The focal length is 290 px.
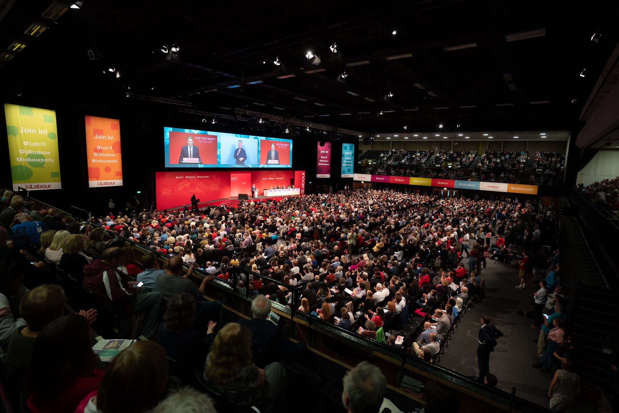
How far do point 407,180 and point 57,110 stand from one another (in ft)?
85.2

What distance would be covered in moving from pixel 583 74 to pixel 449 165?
72.6 ft

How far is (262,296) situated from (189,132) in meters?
17.0

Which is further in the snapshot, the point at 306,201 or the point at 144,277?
the point at 306,201

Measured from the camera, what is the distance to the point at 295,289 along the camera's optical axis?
321 cm

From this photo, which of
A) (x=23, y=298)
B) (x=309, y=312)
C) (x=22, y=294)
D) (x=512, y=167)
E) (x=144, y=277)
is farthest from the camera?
(x=512, y=167)

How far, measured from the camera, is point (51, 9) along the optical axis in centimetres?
402

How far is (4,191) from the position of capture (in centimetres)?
741

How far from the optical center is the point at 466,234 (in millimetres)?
12273

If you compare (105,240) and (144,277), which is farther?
(105,240)

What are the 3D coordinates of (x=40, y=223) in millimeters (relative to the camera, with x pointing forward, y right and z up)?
(4699, -4295, -267)

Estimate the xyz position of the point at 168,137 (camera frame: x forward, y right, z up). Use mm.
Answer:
(16453, -7851, 3871)

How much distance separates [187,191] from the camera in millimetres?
18875

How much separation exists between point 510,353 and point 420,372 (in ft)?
15.4

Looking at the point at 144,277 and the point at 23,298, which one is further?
the point at 144,277

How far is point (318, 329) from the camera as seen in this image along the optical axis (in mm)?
3014

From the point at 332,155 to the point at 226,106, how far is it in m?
14.8

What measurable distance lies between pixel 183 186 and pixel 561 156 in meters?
28.8

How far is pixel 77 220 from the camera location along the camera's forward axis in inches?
296

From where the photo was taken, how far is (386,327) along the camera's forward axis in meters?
5.53

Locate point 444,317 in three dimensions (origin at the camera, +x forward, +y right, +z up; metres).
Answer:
(5.42, 2.48, -2.05)

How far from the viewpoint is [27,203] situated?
679 centimetres

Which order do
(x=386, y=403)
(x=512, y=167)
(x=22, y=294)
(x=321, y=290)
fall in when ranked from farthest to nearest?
1. (x=512, y=167)
2. (x=321, y=290)
3. (x=22, y=294)
4. (x=386, y=403)
